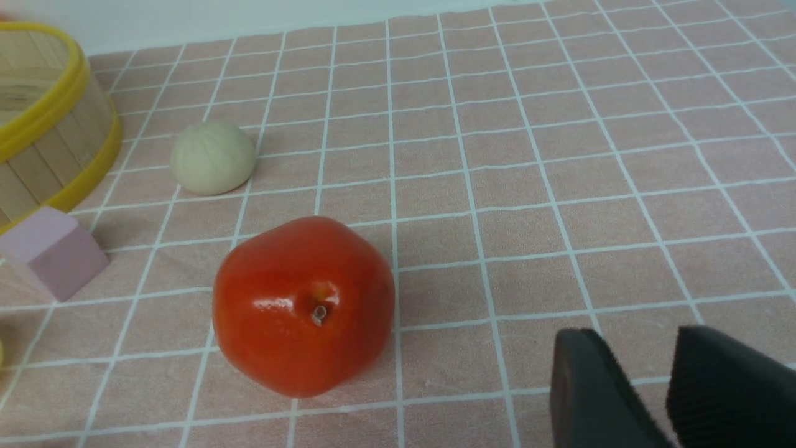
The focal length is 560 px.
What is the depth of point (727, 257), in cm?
30.3
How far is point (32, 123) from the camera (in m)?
0.347
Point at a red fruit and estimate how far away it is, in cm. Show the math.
Pixel: (303, 305)
Edge pixels: (221, 349), (387, 265)
Size in the image = √((387 - 221)² + (349 - 265)²) = 186 px
Physical size ≈ 7.8 cm
Distance from the camera = focal length · physical size / size in the image = 560 · 7.8 / 186 = 23.5 cm
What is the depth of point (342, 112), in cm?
43.8
